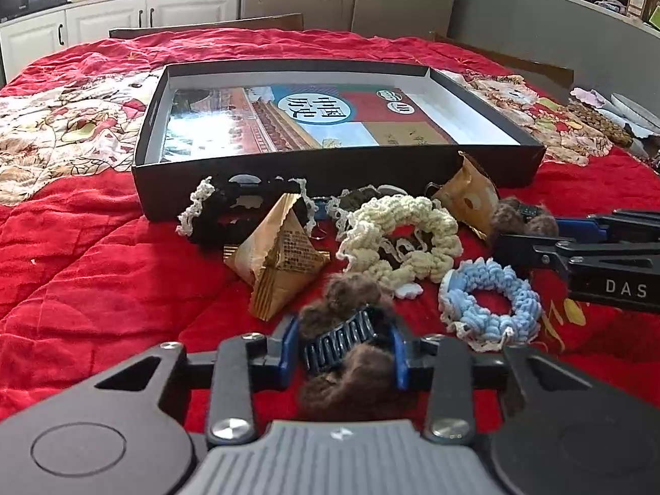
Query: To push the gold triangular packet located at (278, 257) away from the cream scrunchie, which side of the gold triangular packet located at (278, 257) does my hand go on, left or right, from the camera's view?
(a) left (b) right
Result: (b) right
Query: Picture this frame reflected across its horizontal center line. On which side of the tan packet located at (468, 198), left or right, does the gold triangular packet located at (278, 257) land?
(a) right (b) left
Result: (b) left
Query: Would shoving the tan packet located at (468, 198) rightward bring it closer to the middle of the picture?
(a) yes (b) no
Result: (b) no
